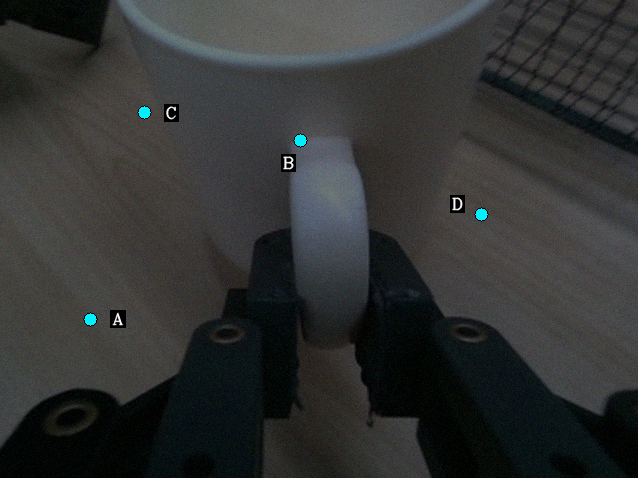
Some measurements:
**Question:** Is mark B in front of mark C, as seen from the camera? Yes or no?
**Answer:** Yes

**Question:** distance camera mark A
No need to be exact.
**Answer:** 142 mm

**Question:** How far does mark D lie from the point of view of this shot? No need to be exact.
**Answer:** 159 mm

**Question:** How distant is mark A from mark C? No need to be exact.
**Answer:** 98 mm

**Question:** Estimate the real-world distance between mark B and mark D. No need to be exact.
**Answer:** 101 mm

